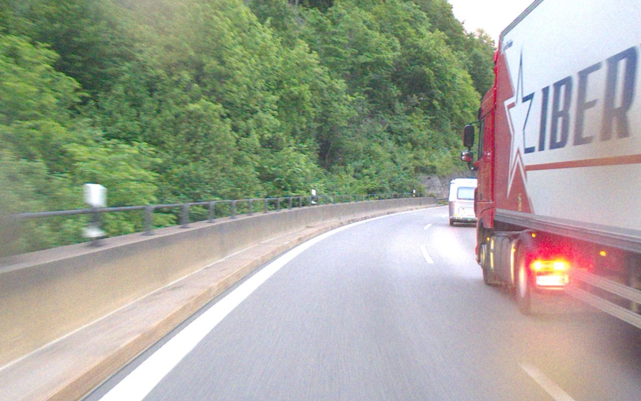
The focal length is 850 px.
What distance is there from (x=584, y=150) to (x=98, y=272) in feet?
17.1

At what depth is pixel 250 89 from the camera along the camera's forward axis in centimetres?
7002

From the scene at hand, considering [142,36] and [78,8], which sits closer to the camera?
[78,8]

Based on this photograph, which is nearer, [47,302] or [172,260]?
[47,302]

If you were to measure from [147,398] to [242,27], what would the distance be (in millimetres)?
56898

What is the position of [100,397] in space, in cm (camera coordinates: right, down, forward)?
(-161, 137, 626)

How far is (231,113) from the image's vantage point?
2502 inches

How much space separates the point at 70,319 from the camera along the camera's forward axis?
8034 millimetres

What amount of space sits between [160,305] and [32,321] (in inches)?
120

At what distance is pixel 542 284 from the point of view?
10.8m

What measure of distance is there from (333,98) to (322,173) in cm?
1068

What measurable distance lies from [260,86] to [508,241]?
48410 mm

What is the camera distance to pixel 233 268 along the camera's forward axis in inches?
592

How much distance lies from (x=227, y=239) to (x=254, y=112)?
159ft

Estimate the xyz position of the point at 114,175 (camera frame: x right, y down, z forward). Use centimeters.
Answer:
(-882, -103, 3653)

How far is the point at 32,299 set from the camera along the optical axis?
23.2 ft

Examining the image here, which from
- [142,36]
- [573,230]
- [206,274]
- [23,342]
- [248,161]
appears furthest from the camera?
[142,36]

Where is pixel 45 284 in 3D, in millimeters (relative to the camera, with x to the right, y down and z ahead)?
(-2382, 687, 7409)

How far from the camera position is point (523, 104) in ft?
38.4

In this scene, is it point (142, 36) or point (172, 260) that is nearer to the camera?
point (172, 260)

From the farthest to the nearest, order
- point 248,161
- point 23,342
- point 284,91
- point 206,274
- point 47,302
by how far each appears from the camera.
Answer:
point 284,91 → point 248,161 → point 206,274 → point 47,302 → point 23,342

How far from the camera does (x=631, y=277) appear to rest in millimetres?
8794

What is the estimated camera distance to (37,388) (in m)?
5.81
